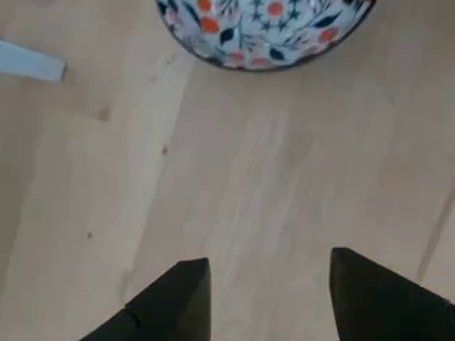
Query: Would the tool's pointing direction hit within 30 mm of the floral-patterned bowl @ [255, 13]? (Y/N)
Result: N.
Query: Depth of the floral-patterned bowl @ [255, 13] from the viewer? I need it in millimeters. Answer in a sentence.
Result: The depth of the floral-patterned bowl @ [255, 13] is 270 mm.
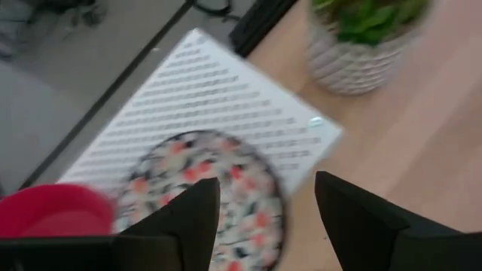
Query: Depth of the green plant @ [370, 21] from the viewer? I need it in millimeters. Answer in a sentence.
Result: The depth of the green plant @ [370, 21] is 246 mm.
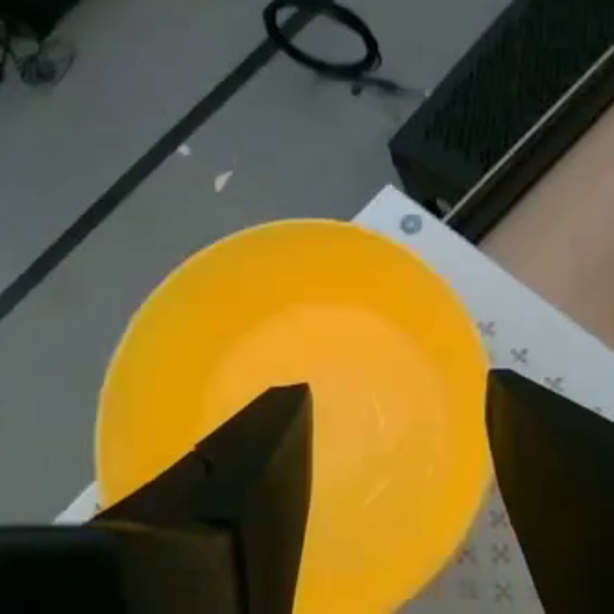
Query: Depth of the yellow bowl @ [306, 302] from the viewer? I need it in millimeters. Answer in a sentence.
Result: The depth of the yellow bowl @ [306, 302] is 213 mm.
